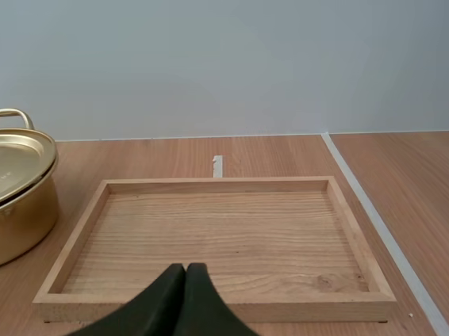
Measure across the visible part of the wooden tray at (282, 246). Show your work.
Physical span ~ 26.0 cm
Edge pixels: (61, 252), (369, 248)
Span in pixels = sqrt((369 - 61)**2 + (252 - 248)**2) = 308 px
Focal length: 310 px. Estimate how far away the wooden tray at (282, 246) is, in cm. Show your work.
Depth = focal length * physical span / span in pixels = 310 * 26.0 / 308 = 26.2 cm
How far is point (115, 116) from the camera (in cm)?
45.9
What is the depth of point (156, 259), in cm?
27.2
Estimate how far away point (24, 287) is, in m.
0.261
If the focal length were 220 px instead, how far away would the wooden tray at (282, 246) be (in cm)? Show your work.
Depth = focal length * physical span / span in pixels = 220 * 26.0 / 308 = 18.6 cm
